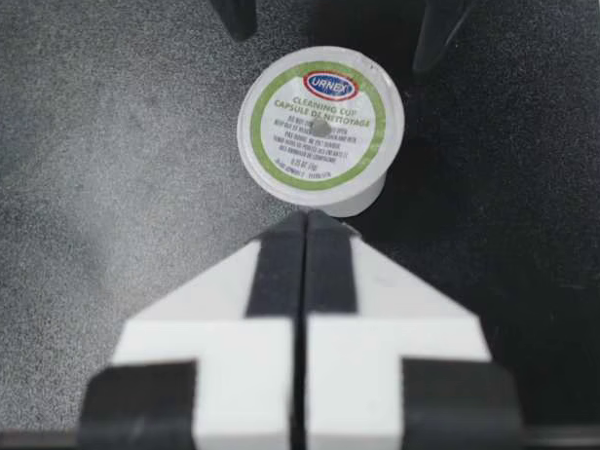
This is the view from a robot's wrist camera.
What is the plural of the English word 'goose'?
Geese
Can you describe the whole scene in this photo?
A white pod with a green-ringed Urnex cleaning cup label sits on a dark, speckled surface. White and black gripper fingers reach towards it from the bottom of the view, and two dark prong-like shapes show at the top.
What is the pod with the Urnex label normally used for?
It is used to clean a single-serve coffee machine.
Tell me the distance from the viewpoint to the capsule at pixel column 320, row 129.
17.5 centimeters from the camera.
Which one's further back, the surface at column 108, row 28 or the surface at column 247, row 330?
I'd go with the surface at column 108, row 28.
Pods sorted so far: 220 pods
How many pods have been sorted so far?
220 pods
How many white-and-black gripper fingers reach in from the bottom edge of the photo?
Two
